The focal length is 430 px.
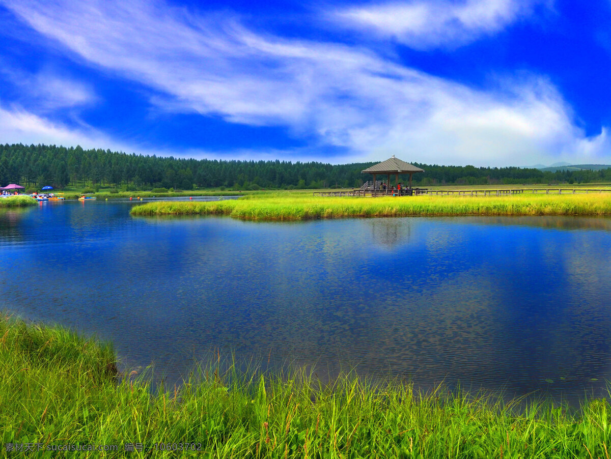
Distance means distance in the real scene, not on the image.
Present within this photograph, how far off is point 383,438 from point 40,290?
484 inches

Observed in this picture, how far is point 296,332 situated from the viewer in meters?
8.82

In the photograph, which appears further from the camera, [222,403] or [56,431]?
[222,403]

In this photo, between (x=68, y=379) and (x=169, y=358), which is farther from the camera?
(x=169, y=358)

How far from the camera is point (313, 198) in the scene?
5109 centimetres

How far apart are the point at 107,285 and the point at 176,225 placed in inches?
761

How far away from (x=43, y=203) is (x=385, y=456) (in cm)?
7756

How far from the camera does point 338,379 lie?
650cm

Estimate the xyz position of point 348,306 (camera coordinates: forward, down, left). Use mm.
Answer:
(10672, 1882, -1044)

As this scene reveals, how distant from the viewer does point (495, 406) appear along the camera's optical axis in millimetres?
4879

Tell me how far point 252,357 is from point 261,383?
240cm

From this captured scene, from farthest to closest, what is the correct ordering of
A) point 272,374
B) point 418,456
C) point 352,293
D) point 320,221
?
point 320,221, point 352,293, point 272,374, point 418,456

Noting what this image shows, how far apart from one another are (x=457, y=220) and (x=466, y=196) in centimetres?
1640

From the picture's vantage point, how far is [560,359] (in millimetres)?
7320

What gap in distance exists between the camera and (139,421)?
386 cm

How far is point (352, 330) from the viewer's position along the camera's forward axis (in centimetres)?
891

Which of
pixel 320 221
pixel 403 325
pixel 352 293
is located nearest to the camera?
pixel 403 325

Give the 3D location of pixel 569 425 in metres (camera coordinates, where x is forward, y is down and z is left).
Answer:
(4.12, 1.86, -2.50)

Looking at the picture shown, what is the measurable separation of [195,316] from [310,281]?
4320 millimetres

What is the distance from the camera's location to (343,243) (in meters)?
21.1

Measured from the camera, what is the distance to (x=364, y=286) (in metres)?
12.5

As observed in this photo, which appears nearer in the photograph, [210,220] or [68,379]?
[68,379]

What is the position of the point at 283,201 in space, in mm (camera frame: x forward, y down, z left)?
(45250, -2889, 2253)
